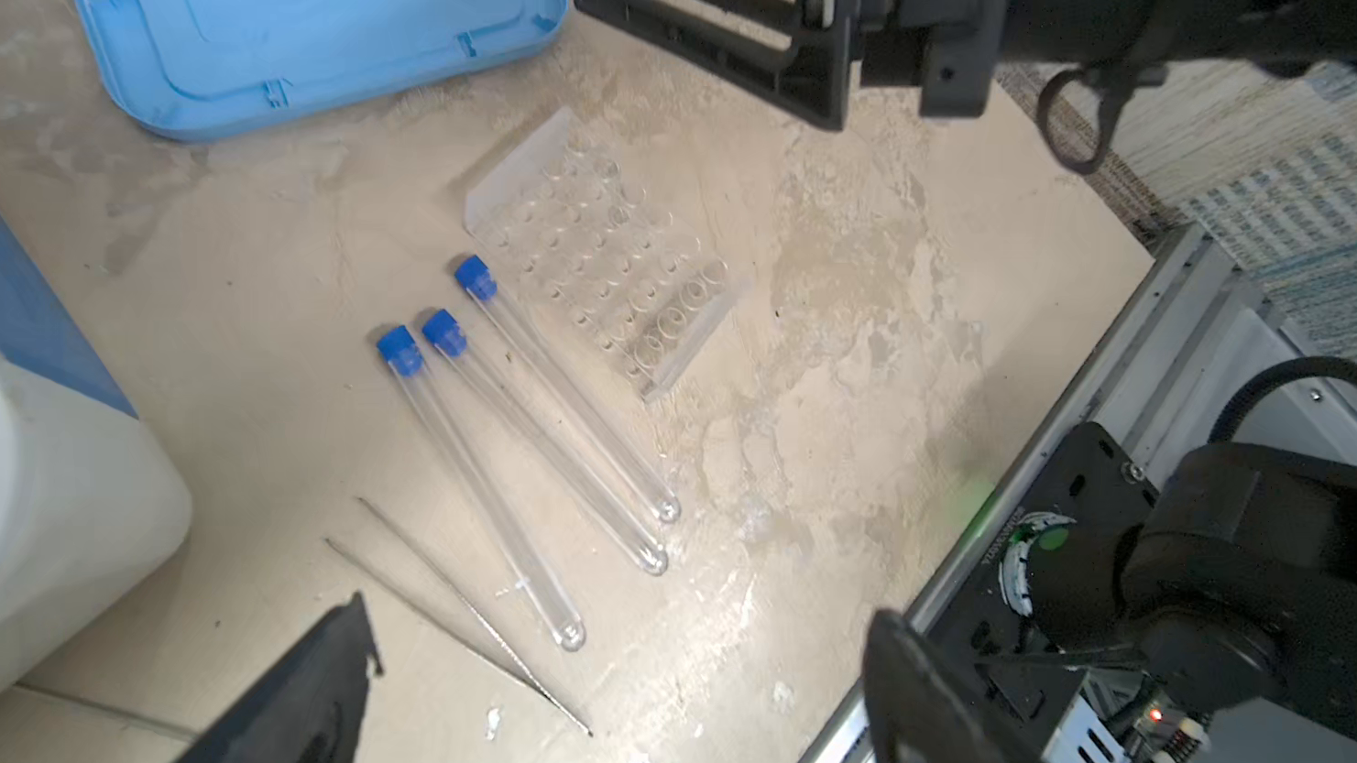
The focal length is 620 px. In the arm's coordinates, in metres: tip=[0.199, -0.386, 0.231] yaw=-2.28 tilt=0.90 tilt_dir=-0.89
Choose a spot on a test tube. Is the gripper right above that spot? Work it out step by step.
Test tube: at (398, 345)
Spot straight below the gripper: (510, 606)
Error right in the image ≈ -0.061 m
Error up in the image ≈ 0.107 m
Image right, in the arm's axes = (cos(yaw), sin(yaw)) = (cos(-2.28), sin(-2.28)) = (-0.651, -0.759)
Image up, in the arm's axes = (-sin(yaw), cos(yaw)) = (0.759, -0.651)
Move = error right × image right + error up × image up = -0.061 × (-0.651, -0.759) + 0.107 × (0.759, -0.651) = (0.121, -0.023) m
Goal = tip + move = (0.199, -0.386) + (0.121, -0.023) = (0.320, -0.409) m
Distance to move = √(0.121² + (-0.023)²) = 0.123 m
Lined up (within 0.02 m)? 0.123 ≥ 0.02, so no
